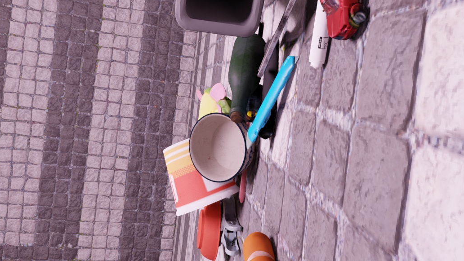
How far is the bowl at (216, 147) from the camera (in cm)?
70.4
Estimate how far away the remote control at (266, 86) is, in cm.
61.7
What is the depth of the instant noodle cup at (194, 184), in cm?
77.5
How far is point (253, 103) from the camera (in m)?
0.665
